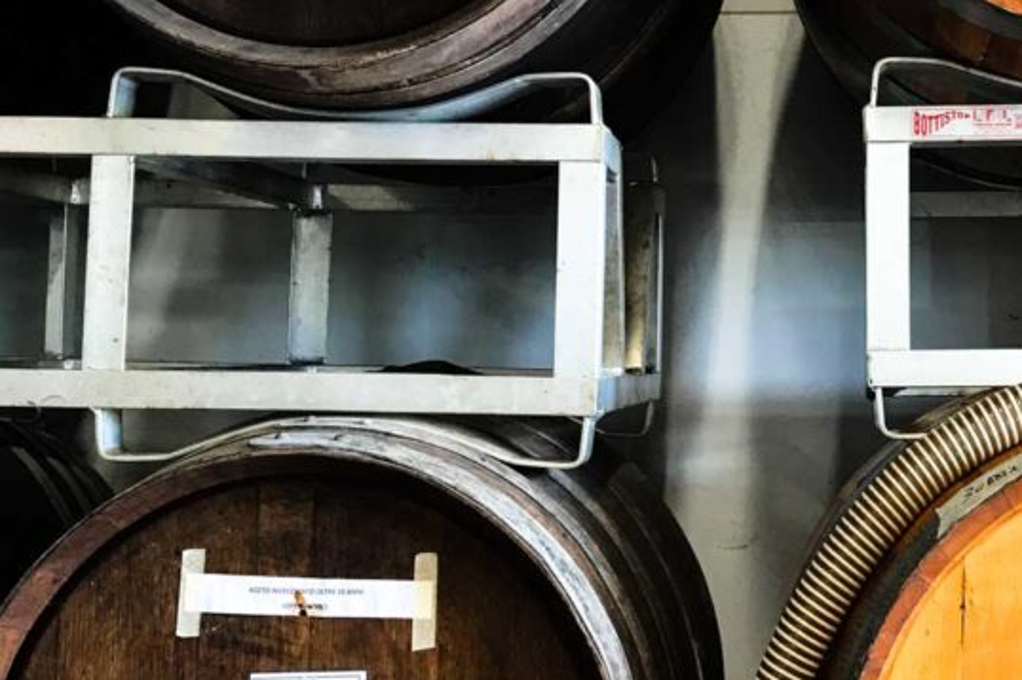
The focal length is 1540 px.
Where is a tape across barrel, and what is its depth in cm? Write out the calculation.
Position in the image: (306, 597)
Edge pixels: (177, 593), (434, 601)
Size in the image = √((434 - 177)² + (601 - 593)²) = 257 px
Actual size ≈ 23.4 cm
Depth = focal length · actual size / size in the image = 1540 · 23.4 / 257 = 140.2 cm
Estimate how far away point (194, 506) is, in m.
1.428
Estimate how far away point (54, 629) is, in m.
1.418
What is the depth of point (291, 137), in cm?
157.4
